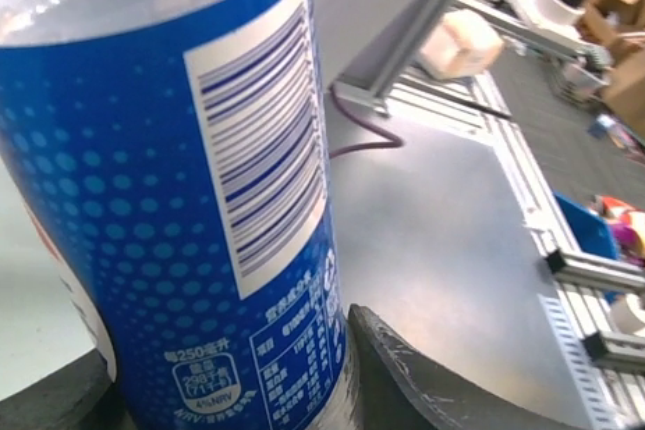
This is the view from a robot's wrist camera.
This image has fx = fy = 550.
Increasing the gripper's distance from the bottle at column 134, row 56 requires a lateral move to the right.
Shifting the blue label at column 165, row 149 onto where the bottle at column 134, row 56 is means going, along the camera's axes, 0.2 centimetres left, 0.9 centimetres up and 0.6 centimetres back.
